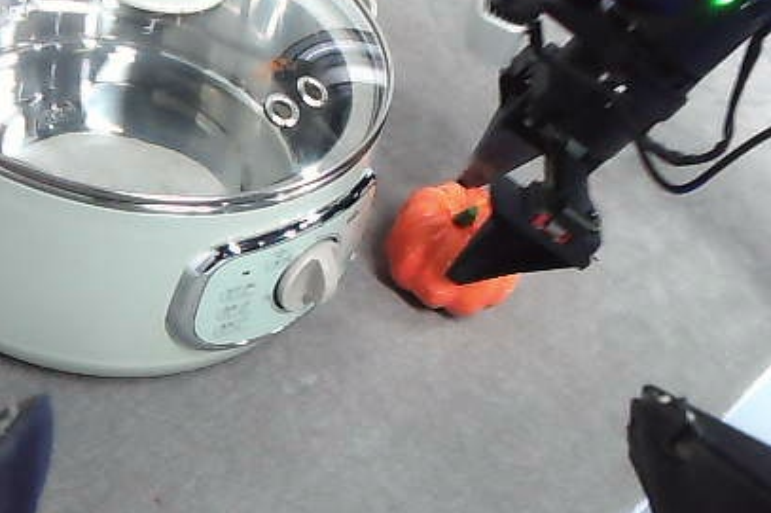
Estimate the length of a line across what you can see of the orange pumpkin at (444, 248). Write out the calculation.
True size: about 8.0 cm
Edge pixels: (423, 187), (468, 314)
Size in pixels = sqrt((468 - 423)^2 + (314 - 187)^2) = 135 px
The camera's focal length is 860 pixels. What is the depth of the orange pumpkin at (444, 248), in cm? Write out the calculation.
Depth = focal length * true size / size in pixels = 860 * 8.0 / 135 = 51.0 cm
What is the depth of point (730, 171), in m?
0.72
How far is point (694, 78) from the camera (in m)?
0.39
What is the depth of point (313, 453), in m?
0.43
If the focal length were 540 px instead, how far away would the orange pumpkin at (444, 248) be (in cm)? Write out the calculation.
Depth = focal length * true size / size in pixels = 540 * 8.0 / 135 = 32.0 cm
